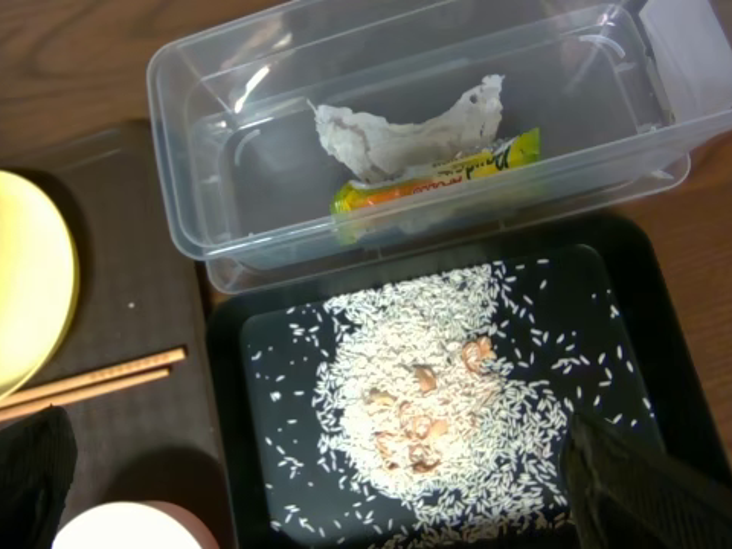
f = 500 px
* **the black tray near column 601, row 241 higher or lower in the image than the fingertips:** Higher.
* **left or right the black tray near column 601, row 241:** Right.
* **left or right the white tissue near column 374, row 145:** Right.
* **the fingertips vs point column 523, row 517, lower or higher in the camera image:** Higher.
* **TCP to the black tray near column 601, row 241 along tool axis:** 9 inches.
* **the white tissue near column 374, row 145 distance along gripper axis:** 10 inches.
